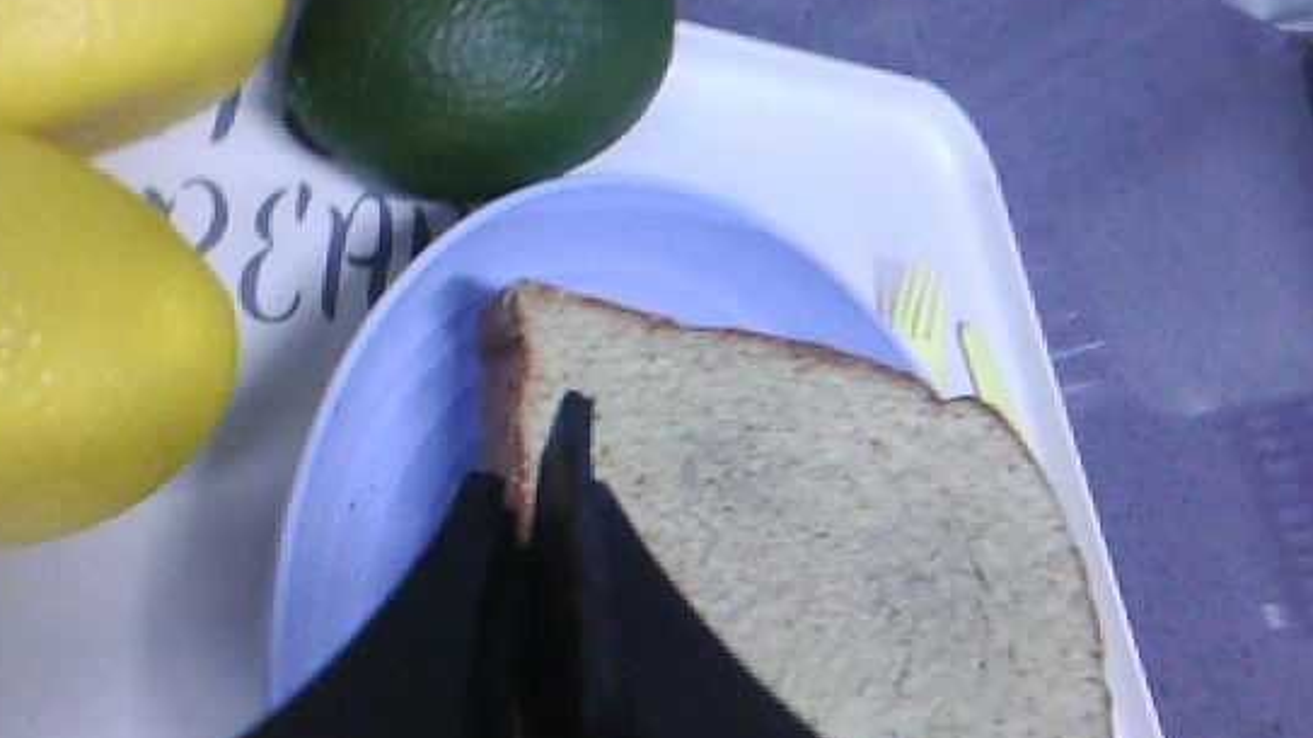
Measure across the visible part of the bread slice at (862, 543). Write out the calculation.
Real size: about 16.2 cm
Edge pixels: (504, 291), (1109, 717)
Size in pixels = sqrt((1109 - 504)^2 + (717 - 291)^2) = 740 px
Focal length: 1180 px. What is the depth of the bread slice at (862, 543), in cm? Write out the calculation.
Distance from the camera = focal length * real size / size in pixels = 1180 * 16.2 / 740 = 25.8 cm
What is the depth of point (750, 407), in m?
0.251
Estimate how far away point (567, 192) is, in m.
0.271
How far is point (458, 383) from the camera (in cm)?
25.8
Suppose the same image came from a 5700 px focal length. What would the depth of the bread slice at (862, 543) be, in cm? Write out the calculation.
Distance from the camera = focal length * real size / size in pixels = 5700 * 16.2 / 740 = 124.8 cm
